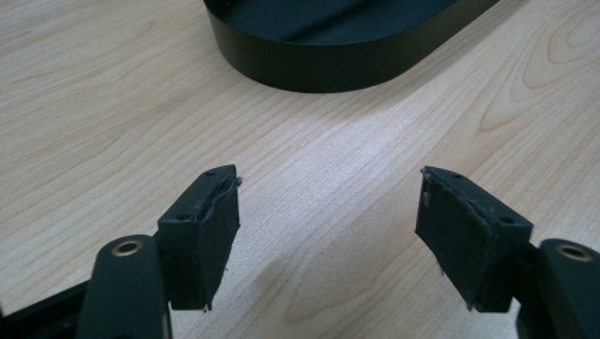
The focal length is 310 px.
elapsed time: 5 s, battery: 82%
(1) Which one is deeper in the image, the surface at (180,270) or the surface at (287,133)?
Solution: The surface at (287,133).
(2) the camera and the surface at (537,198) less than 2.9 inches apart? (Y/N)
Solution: N.
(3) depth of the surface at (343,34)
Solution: Approximately 7.9 inches.
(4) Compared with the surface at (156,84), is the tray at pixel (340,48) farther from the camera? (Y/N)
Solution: N.
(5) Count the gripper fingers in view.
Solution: Two fingers
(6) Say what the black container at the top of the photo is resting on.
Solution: The black container is on a surface with a light wood grain.
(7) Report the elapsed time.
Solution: The elapsed time is 5 s.
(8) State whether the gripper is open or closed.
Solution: Open
